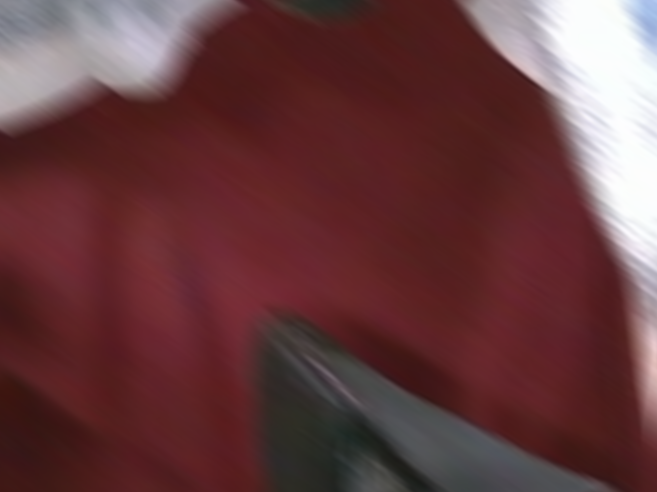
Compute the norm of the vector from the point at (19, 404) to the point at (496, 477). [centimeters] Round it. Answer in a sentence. Measured in 3D, the distance from the point at (19, 404) to the point at (496, 477) is 10 centimeters.
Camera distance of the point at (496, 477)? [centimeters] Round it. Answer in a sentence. The estimated depth of the point at (496, 477) from the camera is 9 centimeters.
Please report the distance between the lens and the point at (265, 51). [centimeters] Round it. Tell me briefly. The scene depth at the point at (265, 51) is 16 centimeters.
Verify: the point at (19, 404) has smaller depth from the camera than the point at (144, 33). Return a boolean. false
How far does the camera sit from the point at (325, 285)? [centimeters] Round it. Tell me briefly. The depth of the point at (325, 285) is 17 centimeters.
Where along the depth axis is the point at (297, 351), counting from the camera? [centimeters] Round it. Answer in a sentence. The image puts the point at (297, 351) at a depth of 13 centimeters.
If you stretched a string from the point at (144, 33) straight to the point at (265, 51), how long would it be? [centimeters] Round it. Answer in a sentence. The distance separating the point at (144, 33) and the point at (265, 51) is roughly 7 centimeters.
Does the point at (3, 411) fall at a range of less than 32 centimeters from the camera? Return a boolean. true
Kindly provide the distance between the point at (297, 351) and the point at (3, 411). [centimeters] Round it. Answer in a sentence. The distance from the point at (297, 351) to the point at (3, 411) is 6 centimeters.
